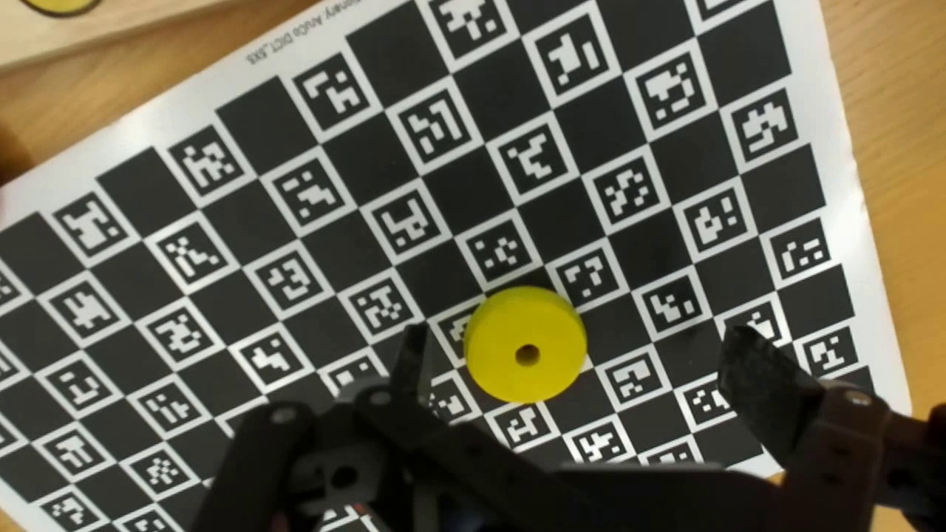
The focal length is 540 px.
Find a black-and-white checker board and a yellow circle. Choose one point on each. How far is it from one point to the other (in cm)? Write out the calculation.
Black-and-white checker board: at (434, 152), depth ~ 14.8 cm
Yellow circle: at (523, 340), depth ~ 15.6 cm
Gap across the image ~ 5.8 cm
Depth gap = 15.6 - 14.8 = 0.8 cm
Distance = sqrt(gap across the image**2 + depth gap**2) = sqrt(5.8**2 + 0.8**2) = 5.9 cm
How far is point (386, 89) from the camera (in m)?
0.141
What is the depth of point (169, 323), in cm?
16.5
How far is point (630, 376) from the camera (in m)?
0.176
